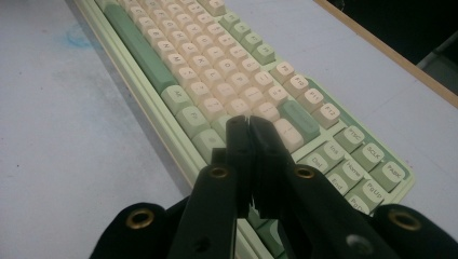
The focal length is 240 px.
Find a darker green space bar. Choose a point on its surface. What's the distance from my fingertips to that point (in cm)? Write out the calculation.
Where the fingertips would meet: pixel (247, 143), depth ~ 11.2 cm
Darker green space bar: pixel (158, 73), depth ~ 18.7 cm
Ahead = object depth - fingertip depth = 18.7 - 11.2 = 7.5 cm
Right of the fingertips ~ -6.5 cm
Down from the fingertips ~ -5.1 cm
Distance = sqrt(ahead**2 + right**2 + down**2) = sqrt(7.5**2 + (-6.5)**2 + (-5.1)**2) = 11.2 cm
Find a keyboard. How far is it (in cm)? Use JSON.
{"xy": [204, 72], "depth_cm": 19.8}
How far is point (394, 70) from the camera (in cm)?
35.7
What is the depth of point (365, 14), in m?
1.602
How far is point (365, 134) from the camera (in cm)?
20.4
